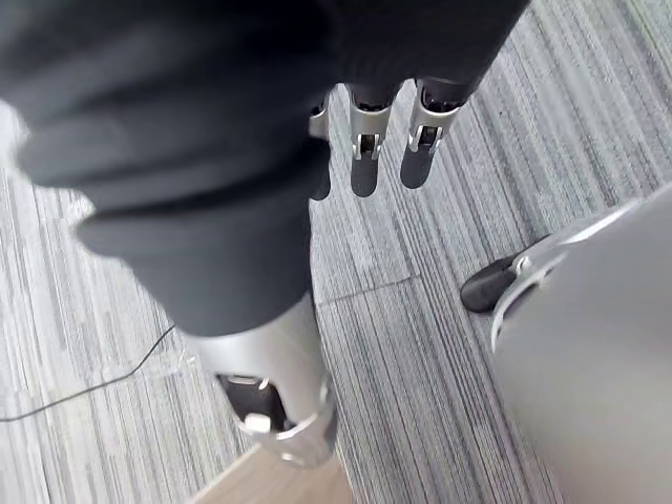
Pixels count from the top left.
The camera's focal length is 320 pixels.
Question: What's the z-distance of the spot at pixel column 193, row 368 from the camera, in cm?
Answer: Roughly 75.0 centimetres from the viewpoint.

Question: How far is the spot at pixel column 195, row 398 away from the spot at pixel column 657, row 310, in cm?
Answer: Best guess: 81.2 centimetres.

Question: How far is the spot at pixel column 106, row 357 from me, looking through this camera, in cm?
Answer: Around 84.6 centimetres.

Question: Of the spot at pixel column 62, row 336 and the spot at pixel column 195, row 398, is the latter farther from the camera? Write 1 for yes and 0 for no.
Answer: 0

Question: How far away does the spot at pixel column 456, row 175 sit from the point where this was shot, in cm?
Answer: 56.5 centimetres, roughly.

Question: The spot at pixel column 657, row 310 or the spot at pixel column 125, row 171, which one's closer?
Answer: Going with the spot at pixel column 125, row 171.

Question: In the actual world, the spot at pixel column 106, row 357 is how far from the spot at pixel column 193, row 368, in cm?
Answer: My estimate is 28.4 centimetres.

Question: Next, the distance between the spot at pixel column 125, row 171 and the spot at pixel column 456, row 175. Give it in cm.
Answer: It comes to 59.8 centimetres.

